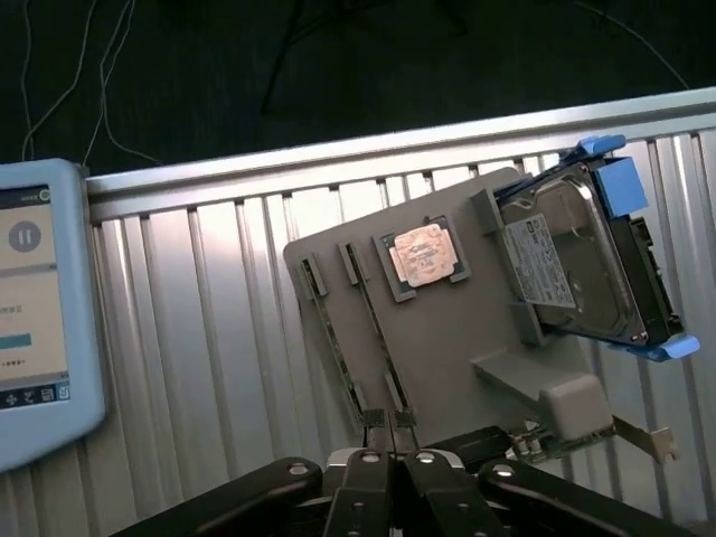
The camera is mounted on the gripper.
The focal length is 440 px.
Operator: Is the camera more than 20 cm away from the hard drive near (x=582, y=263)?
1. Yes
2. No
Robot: 1
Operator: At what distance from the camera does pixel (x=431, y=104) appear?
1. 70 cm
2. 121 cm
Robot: 2
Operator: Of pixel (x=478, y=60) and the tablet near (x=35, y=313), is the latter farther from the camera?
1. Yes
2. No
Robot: 2
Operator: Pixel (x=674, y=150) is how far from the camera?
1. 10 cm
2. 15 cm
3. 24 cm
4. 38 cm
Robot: 4
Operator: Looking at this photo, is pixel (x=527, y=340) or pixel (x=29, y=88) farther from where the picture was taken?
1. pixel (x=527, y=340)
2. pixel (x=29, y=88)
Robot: 2
